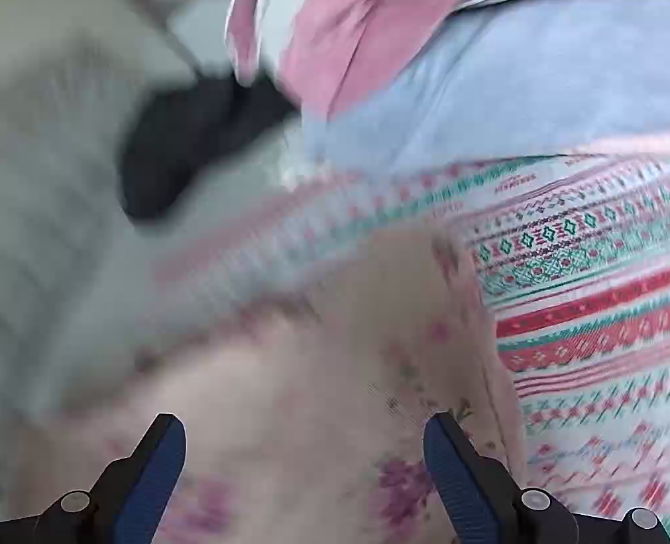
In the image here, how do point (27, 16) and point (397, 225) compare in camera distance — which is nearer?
point (397, 225)

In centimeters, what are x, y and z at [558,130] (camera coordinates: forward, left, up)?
(25.3, -16.3, 10.6)

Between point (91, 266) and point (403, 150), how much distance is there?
2.757 ft

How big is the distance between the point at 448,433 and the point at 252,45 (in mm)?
412

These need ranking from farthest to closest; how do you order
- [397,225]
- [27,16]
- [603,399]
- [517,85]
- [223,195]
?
1. [27,16]
2. [223,195]
3. [397,225]
4. [517,85]
5. [603,399]

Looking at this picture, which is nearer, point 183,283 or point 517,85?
point 517,85

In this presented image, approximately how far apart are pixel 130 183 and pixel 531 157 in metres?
0.80

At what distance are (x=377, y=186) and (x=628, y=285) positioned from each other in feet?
0.87

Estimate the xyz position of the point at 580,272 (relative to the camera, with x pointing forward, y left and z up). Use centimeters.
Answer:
(22.6, -15.7, 0.3)

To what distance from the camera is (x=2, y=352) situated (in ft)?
2.00

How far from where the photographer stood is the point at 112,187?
3.257 ft

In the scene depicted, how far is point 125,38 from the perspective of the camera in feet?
4.30

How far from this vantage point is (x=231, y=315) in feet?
1.33

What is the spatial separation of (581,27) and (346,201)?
29.1cm

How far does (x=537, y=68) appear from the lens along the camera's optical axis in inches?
8.89

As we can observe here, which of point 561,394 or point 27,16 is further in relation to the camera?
point 27,16

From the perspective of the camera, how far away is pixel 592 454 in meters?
0.16

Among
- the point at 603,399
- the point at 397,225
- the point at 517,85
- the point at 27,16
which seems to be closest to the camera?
the point at 603,399

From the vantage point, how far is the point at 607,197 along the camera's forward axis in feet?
0.80

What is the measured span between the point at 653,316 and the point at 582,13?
0.609 ft

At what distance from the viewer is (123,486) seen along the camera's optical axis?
7.2 centimetres

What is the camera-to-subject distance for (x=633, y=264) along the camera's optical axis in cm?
20.5

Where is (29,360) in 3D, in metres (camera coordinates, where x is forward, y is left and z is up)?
(0.654, 0.628, -0.169)
